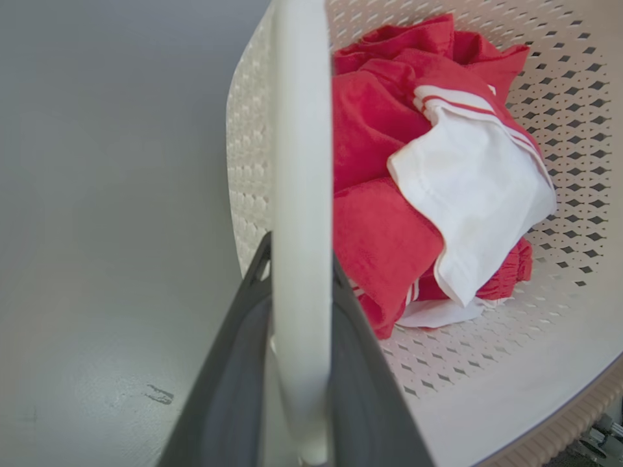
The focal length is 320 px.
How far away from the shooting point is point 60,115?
187 millimetres

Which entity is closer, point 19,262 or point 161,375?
point 19,262

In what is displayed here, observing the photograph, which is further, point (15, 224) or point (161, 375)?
point (161, 375)

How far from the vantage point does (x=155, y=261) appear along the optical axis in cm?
23.4

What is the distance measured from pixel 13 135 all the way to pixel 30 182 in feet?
0.099

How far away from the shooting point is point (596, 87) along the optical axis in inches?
8.29

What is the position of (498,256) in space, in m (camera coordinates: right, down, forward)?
(0.102, 0.012, 0.181)

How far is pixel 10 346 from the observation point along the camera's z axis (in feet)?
0.613

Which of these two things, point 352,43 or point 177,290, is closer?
point 352,43

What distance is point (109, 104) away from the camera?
0.203 metres

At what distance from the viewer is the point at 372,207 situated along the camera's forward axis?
0.480 ft

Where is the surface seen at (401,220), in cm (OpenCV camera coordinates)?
(4.1, -0.6, 15.1)

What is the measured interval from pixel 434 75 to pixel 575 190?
0.153m

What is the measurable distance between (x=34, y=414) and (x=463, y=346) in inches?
11.34

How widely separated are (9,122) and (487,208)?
0.921 feet

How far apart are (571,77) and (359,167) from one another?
179mm

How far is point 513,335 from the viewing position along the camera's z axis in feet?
0.653

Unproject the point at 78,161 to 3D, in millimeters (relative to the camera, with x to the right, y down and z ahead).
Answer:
(-157, -48, 197)

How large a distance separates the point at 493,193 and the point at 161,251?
22.2 cm

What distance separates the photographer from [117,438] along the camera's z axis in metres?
0.235

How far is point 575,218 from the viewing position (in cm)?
23.4
